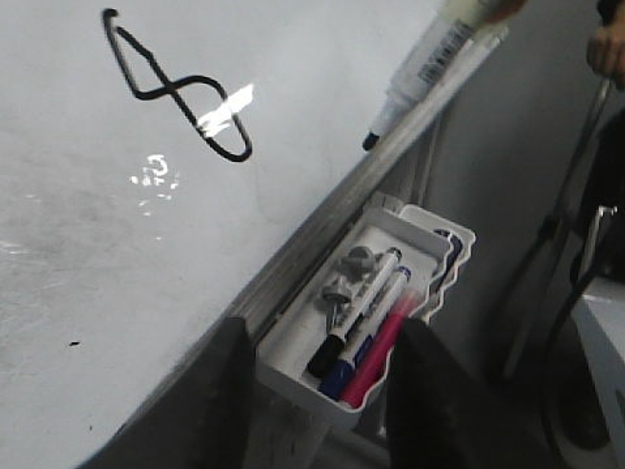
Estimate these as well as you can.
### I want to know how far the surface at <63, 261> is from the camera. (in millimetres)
approximately 255 mm

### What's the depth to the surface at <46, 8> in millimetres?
approximately 270 mm

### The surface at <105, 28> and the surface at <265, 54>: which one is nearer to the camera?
the surface at <105, 28>

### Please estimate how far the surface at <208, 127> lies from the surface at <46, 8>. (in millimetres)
approximately 89 mm

